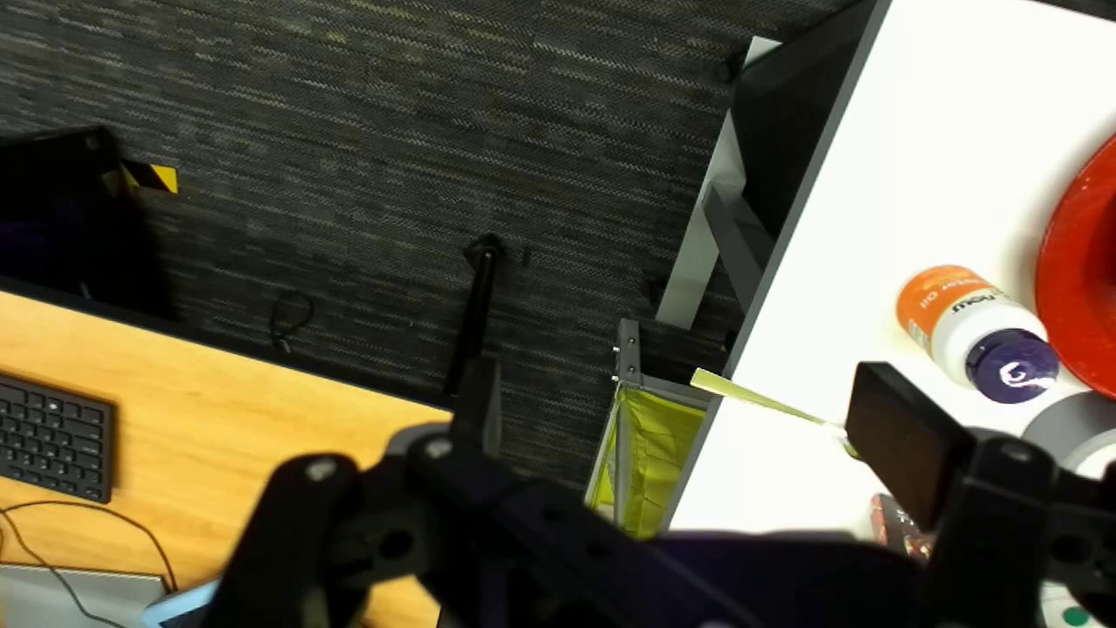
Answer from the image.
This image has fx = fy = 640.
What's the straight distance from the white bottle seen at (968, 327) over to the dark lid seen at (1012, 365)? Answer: 0.034 m
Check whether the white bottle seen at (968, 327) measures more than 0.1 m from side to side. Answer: no
